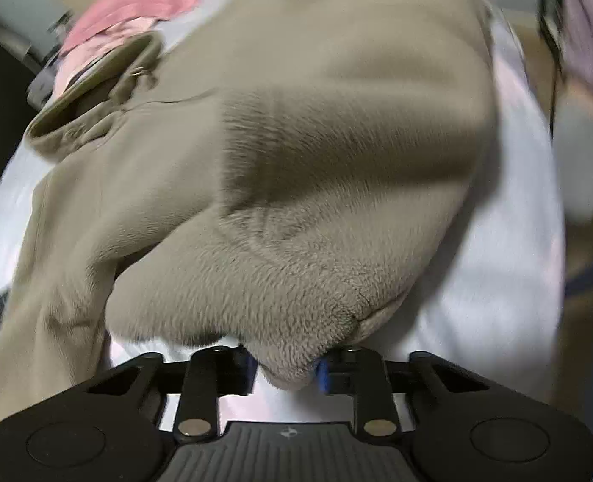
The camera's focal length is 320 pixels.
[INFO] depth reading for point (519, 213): 14.5 centimeters
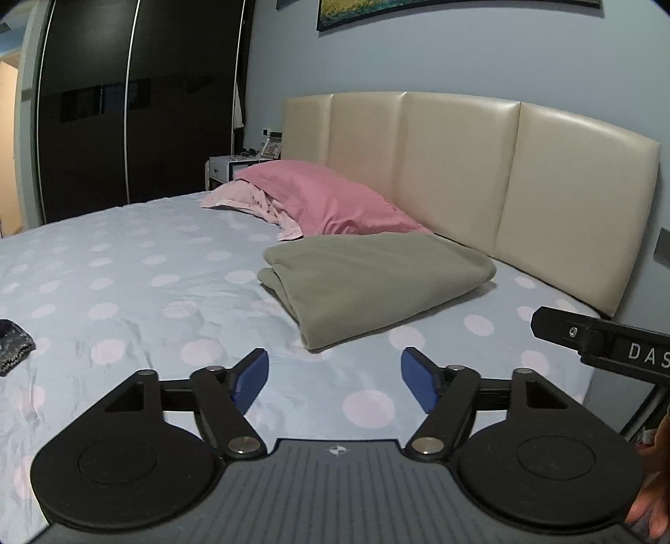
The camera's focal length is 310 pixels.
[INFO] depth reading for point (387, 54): 113.2 centimeters
